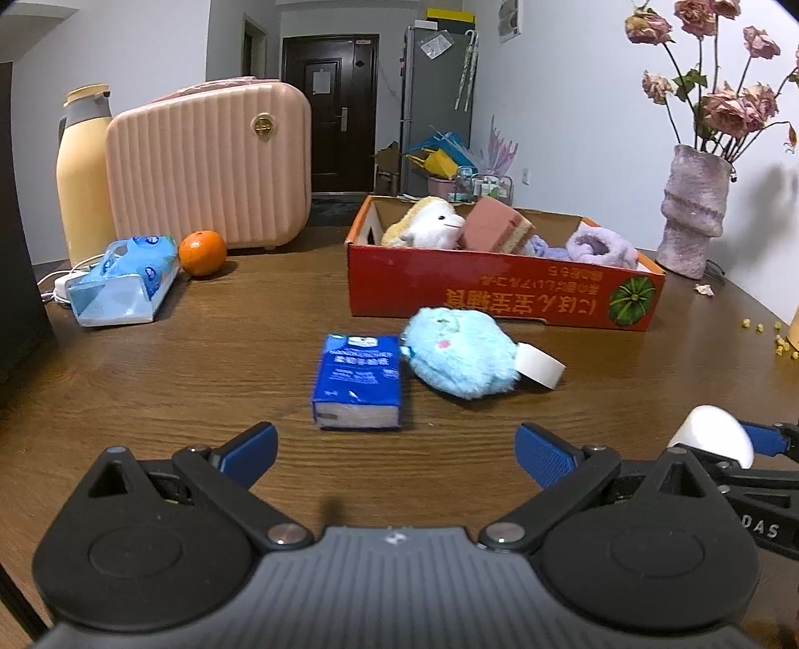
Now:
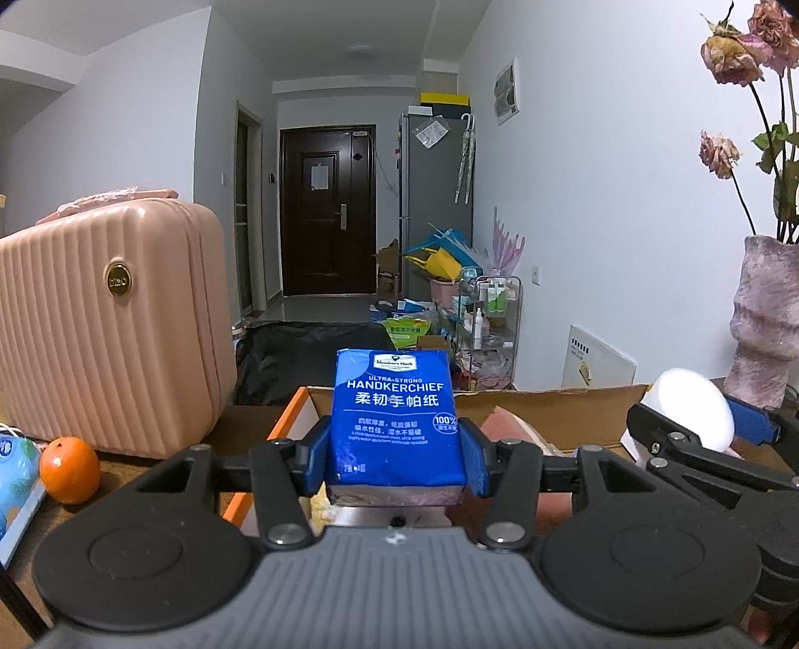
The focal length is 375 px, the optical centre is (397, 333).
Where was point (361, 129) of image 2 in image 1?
[364, 37]
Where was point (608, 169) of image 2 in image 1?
[593, 92]
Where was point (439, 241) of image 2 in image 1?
[438, 142]
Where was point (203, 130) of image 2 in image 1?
[214, 40]
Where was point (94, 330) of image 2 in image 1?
[236, 158]
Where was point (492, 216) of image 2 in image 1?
[489, 123]
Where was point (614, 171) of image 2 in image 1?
[598, 94]
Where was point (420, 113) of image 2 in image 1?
[425, 27]
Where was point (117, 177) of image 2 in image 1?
[127, 89]
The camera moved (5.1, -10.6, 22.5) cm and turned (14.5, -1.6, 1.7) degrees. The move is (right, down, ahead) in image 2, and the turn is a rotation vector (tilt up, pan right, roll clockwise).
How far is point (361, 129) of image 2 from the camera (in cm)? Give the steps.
Same point in image 1: (364, 37)
Lens distortion: too large to triangulate
Depth by eye ~ 404.7 cm
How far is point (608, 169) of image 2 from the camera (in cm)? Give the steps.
Same point in image 1: (593, 92)
Lens distortion: too large to triangulate
Depth by eye ~ 100.3 cm
